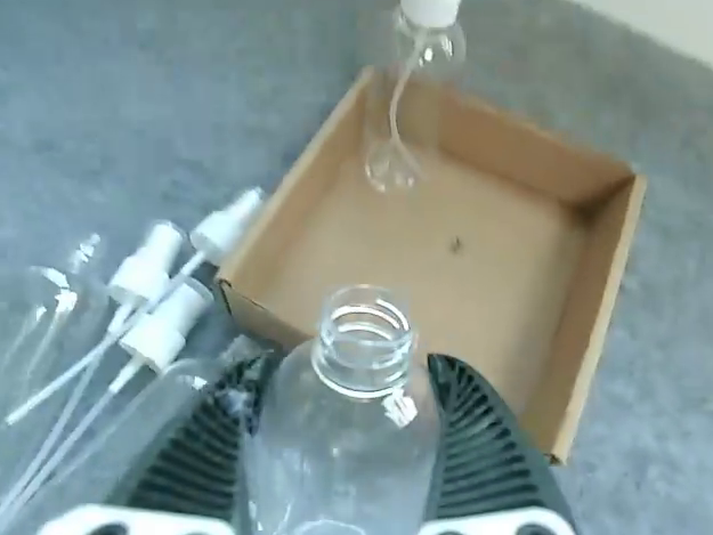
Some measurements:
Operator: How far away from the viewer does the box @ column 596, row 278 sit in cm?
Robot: 23.8 cm
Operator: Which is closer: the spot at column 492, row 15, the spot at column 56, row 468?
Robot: the spot at column 56, row 468
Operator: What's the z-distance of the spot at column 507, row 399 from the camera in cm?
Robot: 23.8 cm
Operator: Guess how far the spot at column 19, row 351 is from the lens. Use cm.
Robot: 23.3 cm
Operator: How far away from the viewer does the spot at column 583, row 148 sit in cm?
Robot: 26.0 cm
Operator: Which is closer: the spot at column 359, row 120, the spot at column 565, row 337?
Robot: the spot at column 565, row 337
